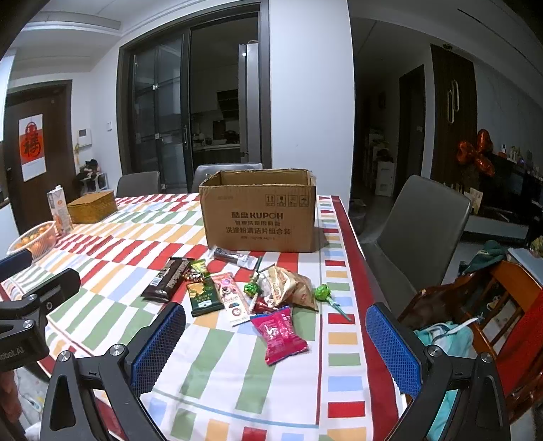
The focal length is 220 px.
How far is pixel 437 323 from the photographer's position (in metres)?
0.41

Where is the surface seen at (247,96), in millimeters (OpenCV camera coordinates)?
(-197, -1036, 1611)

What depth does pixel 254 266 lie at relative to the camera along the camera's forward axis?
0.42 m

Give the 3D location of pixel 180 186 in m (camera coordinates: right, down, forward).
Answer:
(-0.860, -0.332, 1.949)

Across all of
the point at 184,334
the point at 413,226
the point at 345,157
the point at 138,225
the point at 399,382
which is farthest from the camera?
the point at 345,157

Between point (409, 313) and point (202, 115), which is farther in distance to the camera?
point (202, 115)

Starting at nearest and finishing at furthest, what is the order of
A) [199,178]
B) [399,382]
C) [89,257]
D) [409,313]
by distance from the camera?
[399,382]
[409,313]
[89,257]
[199,178]

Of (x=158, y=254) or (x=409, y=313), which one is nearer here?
(x=409, y=313)

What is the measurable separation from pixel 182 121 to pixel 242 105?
1.751 ft

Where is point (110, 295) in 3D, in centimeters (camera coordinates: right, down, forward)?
(-31.3, 13.8, 32.2)

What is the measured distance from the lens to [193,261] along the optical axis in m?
0.41

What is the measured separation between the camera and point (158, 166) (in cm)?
189.1

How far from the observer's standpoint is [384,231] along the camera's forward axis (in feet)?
2.88

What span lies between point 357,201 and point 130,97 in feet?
8.71

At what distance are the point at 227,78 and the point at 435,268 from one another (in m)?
3.94

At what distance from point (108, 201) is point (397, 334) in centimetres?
102.7

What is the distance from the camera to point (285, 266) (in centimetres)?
41.9

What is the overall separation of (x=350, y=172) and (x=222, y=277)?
4.570 feet

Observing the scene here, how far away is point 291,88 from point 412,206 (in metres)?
1.15

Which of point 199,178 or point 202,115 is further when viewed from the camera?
point 202,115

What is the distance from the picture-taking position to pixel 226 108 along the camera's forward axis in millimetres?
3466

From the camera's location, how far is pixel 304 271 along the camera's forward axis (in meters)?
0.40

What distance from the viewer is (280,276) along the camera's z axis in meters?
0.32
